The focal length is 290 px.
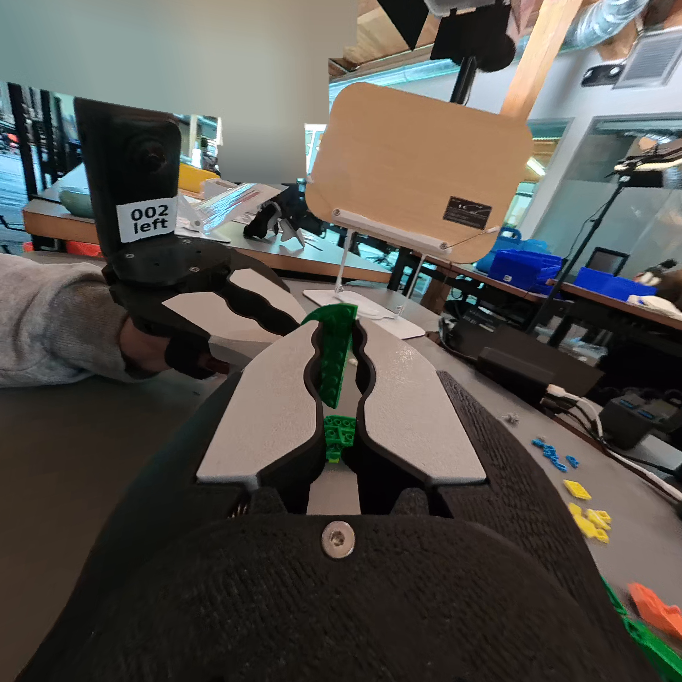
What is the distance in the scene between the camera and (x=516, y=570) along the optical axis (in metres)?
0.046

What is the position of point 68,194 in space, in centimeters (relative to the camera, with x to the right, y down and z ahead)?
(-41.8, -22.4, 43.8)

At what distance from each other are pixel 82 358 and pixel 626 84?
4561mm

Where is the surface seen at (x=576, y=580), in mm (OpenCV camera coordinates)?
(40, 41, 48)

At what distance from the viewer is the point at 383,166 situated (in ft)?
1.617

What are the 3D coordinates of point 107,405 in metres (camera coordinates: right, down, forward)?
(-0.175, 0.048, 0.215)

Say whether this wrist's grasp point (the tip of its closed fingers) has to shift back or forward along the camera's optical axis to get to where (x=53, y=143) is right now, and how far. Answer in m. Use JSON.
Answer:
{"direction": "forward", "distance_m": 0.771}

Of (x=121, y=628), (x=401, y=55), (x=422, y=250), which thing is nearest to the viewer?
(x=121, y=628)

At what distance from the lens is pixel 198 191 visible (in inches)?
54.45

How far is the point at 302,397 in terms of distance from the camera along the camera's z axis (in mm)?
85

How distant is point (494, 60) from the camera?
1653 mm

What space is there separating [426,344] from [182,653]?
51.2 centimetres

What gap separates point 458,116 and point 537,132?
421.7 centimetres

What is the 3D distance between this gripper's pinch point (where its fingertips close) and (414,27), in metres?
0.876

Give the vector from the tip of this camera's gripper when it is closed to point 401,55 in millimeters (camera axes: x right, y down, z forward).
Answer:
(961, -4525, 4395)

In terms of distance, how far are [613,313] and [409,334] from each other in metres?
1.389

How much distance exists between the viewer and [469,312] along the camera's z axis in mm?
621

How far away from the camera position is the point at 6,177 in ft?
11.158

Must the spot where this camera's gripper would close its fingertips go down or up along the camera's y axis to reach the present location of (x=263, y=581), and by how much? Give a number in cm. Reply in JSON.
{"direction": "down", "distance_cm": 4.6}

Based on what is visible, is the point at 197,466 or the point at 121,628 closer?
the point at 121,628

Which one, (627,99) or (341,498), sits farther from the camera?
(627,99)

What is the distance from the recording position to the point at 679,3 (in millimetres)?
2436

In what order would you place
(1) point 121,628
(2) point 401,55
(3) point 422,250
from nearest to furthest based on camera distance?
1. (1) point 121,628
2. (3) point 422,250
3. (2) point 401,55

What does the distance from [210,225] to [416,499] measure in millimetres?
641

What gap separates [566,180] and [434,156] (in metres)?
3.905

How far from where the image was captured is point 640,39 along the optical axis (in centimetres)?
263.3

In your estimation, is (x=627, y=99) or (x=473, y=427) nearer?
(x=473, y=427)
